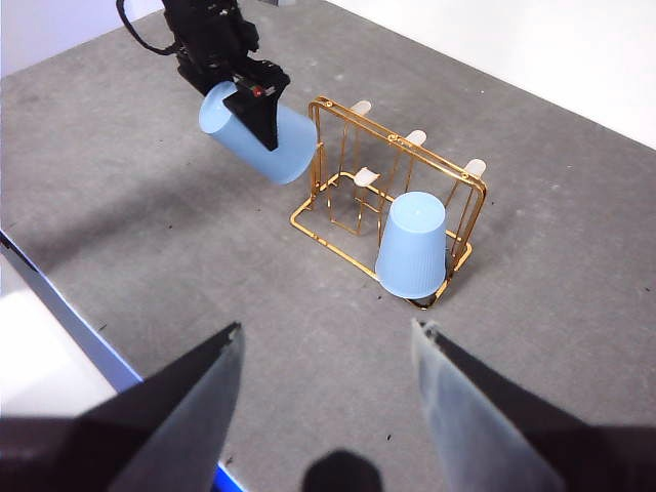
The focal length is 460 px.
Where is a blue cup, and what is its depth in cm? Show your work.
Position in the image: (411, 271)
Edges: (380, 245), (445, 245)
Span in pixels = 445 - 380 = 65 px
Real span ≈ 6.8 cm
Distance = focal length · real span / span in pixels = 460 · 6.8 / 65 = 48.1 cm
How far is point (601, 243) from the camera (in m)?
0.63
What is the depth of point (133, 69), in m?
0.83
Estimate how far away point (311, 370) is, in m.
0.51
